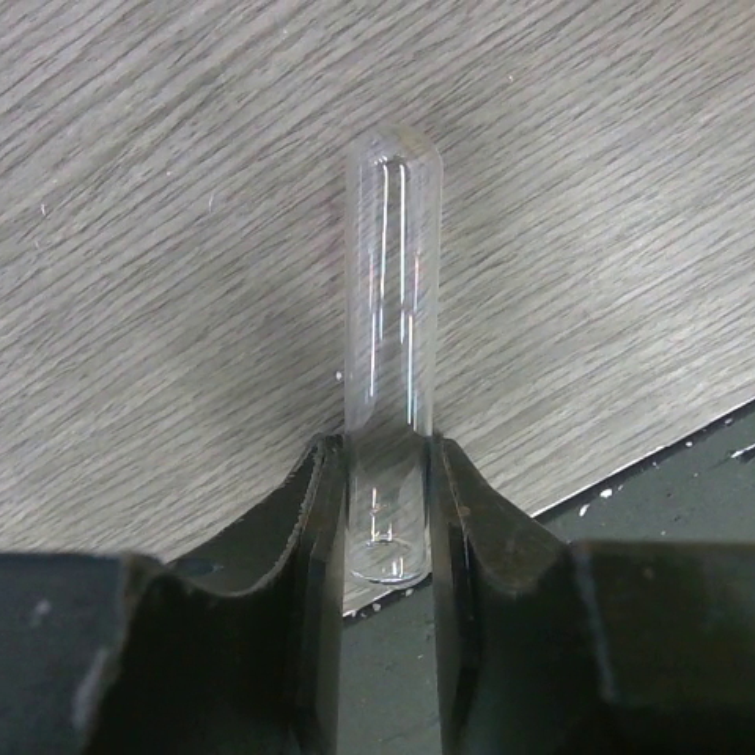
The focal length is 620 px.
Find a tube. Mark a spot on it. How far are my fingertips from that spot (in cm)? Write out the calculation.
Where the fingertips would meet: at (387, 456), depth ≈ 14.9 cm
Tube: at (394, 165), depth ≈ 13.3 cm
Ahead = object depth - fingertip depth = 13.3 - 14.9 = -1.6 cm
Right of the fingertips ≈ 0.2 cm
Down from the fingertips ≈ -6.5 cm
Total distance = sqrt(ahead^2 + right^2 + down^2) = sqrt((-1.6)^2 + 0.2^2 + (-6.5)^2) = 6.7 cm
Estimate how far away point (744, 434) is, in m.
0.15
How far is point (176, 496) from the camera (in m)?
0.16
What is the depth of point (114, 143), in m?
0.13
